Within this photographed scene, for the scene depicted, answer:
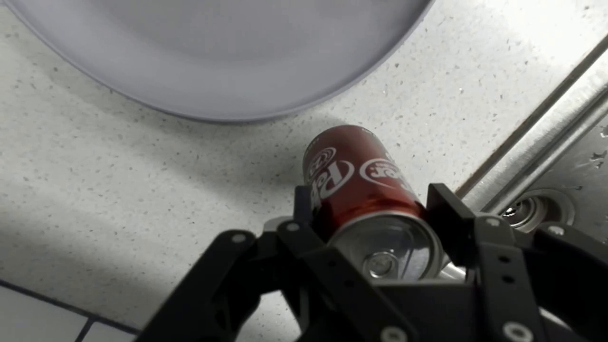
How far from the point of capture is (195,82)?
0.218 meters

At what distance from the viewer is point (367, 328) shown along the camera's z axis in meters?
0.070

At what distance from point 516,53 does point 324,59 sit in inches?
4.97

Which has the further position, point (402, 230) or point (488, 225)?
point (402, 230)

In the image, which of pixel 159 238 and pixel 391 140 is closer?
pixel 391 140

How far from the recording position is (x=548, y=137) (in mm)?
253

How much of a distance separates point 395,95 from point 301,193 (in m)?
0.119

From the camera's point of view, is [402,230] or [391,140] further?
[391,140]

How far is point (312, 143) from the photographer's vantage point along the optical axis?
213mm

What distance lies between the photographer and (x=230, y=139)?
0.241 m

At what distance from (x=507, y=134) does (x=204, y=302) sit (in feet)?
0.797

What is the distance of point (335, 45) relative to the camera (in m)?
0.212

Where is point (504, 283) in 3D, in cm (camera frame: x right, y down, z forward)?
(4.7, 2.8, 8.3)

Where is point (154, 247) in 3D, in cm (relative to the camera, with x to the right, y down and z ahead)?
(-12.2, 6.5, 27.8)

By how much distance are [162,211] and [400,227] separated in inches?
7.56

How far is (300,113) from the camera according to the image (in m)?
0.237

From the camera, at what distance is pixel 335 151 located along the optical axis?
186mm

